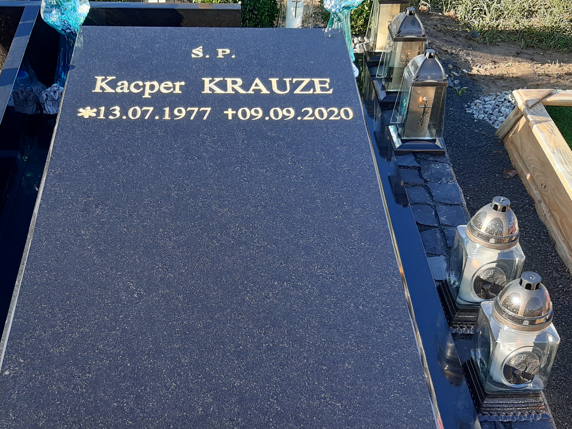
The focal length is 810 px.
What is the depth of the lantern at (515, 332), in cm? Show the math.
Edges: (524, 271), (524, 392)
Actual span ≈ 24.1 cm
Span in the image = 392 - 271 = 121 px
Depth = focal length × actual span / span in the image = 810 × 24.1 / 121 = 161.3 cm
